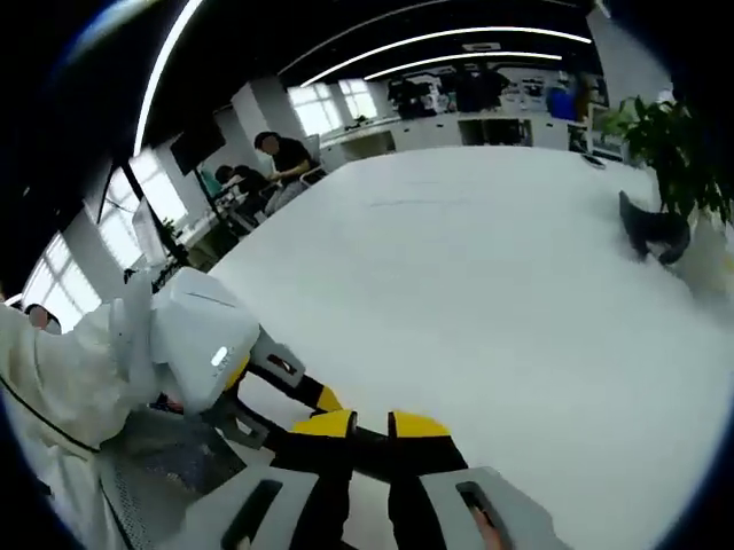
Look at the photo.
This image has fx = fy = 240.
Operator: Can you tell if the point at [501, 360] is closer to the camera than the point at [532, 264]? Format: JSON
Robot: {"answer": true}
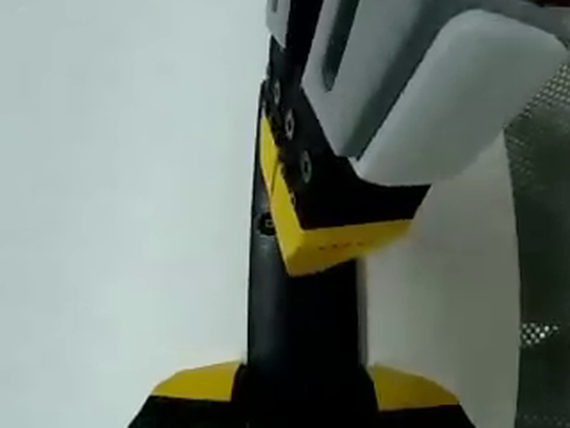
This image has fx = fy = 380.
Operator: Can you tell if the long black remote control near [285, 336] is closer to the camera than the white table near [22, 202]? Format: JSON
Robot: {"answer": true}
